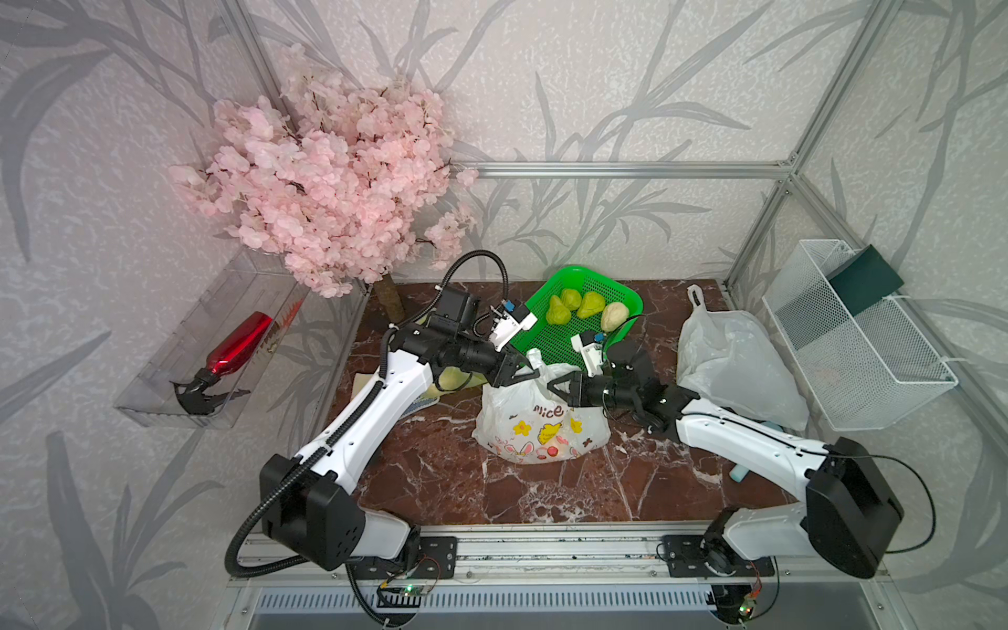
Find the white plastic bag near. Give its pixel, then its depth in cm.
(734, 353), 98.1 cm
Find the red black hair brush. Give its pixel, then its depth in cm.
(194, 395), 59.6 cm
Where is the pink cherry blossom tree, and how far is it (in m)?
(344, 184), 0.732 m
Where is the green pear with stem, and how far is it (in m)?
(557, 314), 1.071 m
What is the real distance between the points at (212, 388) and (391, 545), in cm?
38.3
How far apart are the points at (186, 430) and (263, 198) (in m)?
0.41
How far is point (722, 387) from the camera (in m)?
0.93
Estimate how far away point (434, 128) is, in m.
0.76
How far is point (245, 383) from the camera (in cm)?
64.0
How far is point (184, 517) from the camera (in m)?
0.64
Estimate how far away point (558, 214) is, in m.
1.09
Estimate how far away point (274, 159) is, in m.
0.54
